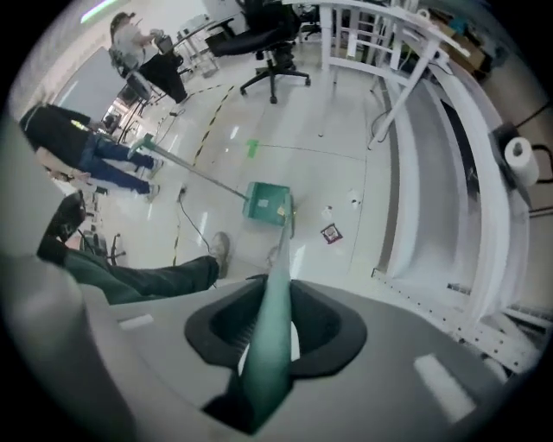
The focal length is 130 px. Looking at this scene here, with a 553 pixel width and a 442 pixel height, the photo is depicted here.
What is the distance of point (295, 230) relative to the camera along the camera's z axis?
0.763m

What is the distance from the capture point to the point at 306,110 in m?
0.845

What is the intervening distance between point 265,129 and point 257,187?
516 mm

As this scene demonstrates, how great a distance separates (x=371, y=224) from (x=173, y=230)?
1.518 metres

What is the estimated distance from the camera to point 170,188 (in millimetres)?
1044

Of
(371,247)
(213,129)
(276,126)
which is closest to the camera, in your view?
(371,247)

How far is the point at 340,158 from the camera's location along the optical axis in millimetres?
753

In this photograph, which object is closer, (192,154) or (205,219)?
(205,219)

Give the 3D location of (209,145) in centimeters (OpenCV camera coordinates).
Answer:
(-61.1, -64.4, 99.2)

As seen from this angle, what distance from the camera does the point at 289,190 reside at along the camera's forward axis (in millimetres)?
795

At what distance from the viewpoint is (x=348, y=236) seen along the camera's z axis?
2.282 feet

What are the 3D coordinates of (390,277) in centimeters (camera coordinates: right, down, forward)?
(52.3, 27.8, 46.4)

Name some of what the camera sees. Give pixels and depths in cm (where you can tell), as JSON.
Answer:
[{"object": "broom handle", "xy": [270, 346]}, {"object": "square wrapper", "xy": [330, 232], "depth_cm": 70.3}, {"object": "green dustpan", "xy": [266, 203], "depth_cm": 81.4}]

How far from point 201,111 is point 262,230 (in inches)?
60.16

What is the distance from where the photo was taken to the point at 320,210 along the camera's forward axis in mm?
747

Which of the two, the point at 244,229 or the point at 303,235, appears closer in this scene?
the point at 303,235

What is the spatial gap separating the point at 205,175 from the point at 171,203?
0.953 metres

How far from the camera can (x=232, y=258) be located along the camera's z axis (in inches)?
32.51
